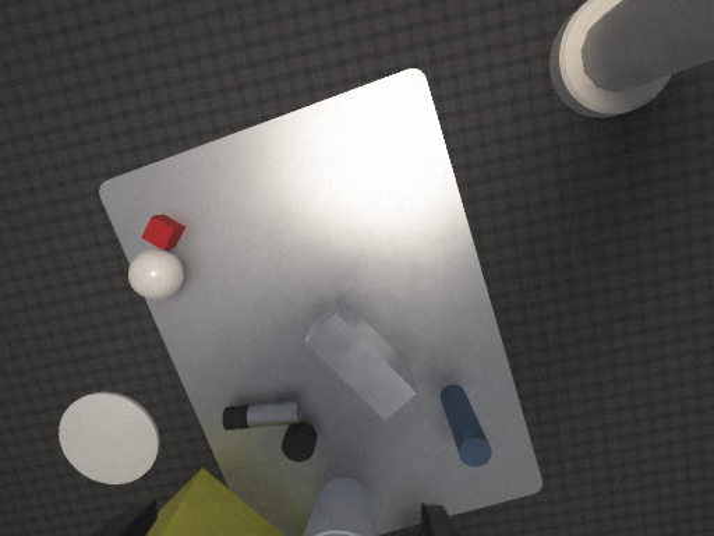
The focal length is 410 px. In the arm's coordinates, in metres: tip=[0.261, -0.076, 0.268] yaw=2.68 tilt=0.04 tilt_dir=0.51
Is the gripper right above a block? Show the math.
Block: pixel (361, 359)
Going straight down, the gripper lands at: (351, 263)
Gap right in the image ≈ 0.011 m
Gap up in the image ≈ -0.069 m
Image right, in the arm's axes = (cos(yaw), sin(yaw)) = (cos(2.68), sin(2.68)) = (-0.895, 0.445)
Image up, in the arm's axes = (-sin(yaw), cos(yaw)) = (-0.445, -0.895)
Move = gap right × image right + gap up × image up = 0.011 × (-0.895, 0.445) + (-0.069) × (-0.445, -0.895) = (0.021, 0.067) m
New position = tip + move = (0.261, -0.076) + (0.021, 0.067) = (0.282, -0.009) m
Length of the move = √(0.021² + 0.067²) = 0.070 m
Lined up (within 0.02 m)? 0.070 ≥ 0.02, so no
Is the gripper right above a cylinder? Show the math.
Cylinder: pixel (465, 427)
Going straight down, the gripper lands at: (351, 263)
Gap right in the image ≈ 0.091 m
Gap up in the image ≈ -0.116 m
Image right, in the arm's axes = (cos(yaw), sin(yaw)) = (cos(2.68), sin(2.68)) = (-0.895, 0.445)
Image up, in the arm's axes = (-sin(yaw), cos(yaw)) = (-0.445, -0.895)
Move = gap right × image right + gap up × image up = 0.091 × (-0.895, 0.445) + (-0.116) × (-0.445, -0.895) = (-0.030, 0.144) m
New position = tip + move = (0.261, -0.076) + (-0.030, 0.144) = (0.231, 0.068) m
Length of the move = √((-0.030)² + 0.144²) = 0.147 m
Lined up (within 0.02 m)? 0.147 ≥ 0.02, so no
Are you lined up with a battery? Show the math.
Battery: pixel (261, 415)
Going straight down, the gripper lands at: (351, 263)
Gap right in the image ≈ -0.082 m
Gap up in the image ≈ -0.139 m
Image right, in the arm's axes = (cos(yaw), sin(yaw)) = (cos(2.68), sin(2.68)) = (-0.895, 0.445)
Image up, in the arm's axes = (-sin(yaw), cos(yaw)) = (-0.445, -0.895)
Move = gap right × image right + gap up × image up = -0.082 × (-0.895, 0.445) + (-0.139) × (-0.445, -0.895) = (0.135, 0.088) m
New position = tip + move = (0.261, -0.076) + (0.135, 0.088) = (0.396, 0.012) m
Length of the move = √(0.135² + 0.088²) = 0.161 m
Lined up (within 0.02 m)? 0.161 ≥ 0.02, so no
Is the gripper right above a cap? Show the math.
Cap: pixel (299, 441)
Going straight down, the gripper lands at: (351, 263)
Gap right in the image ≈ -0.048 m
Gap up in the image ≈ -0.166 m
Image right, in the arm's axes = (cos(yaw), sin(yaw)) = (cos(2.68), sin(2.68)) = (-0.895, 0.445)
Image up, in the arm's axes = (-sin(yaw), cos(yaw)) = (-0.445, -0.895)
Move = gap right × image right + gap up × image up = -0.048 × (-0.895, 0.445) + (-0.166) × (-0.445, -0.895) = (0.117, 0.127) m
New position = tip + move = (0.261, -0.076) + (0.117, 0.127) = (0.378, 0.051) m
Length of the move = √(0.117² + 0.127²) = 0.173 m
Lined up (within 0.02 m)? 0.173 ≥ 0.02, so no
